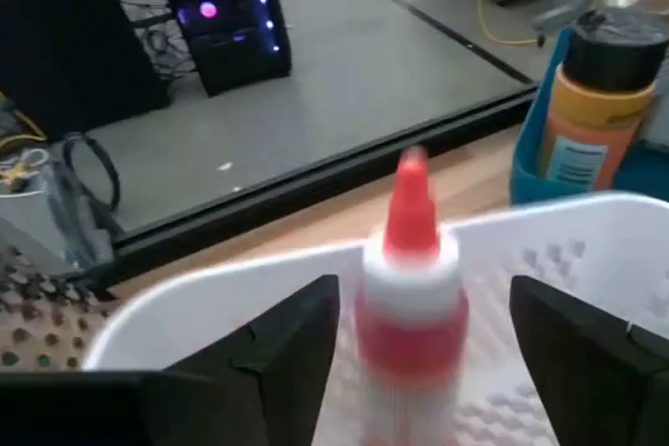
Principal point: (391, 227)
**Measured from the gripper fingertips, where does the orange bottle sit? Use cm and the camera axes x right, y down, z forward, and give x, y, z.**
(9.0, -9.1, 7.5)

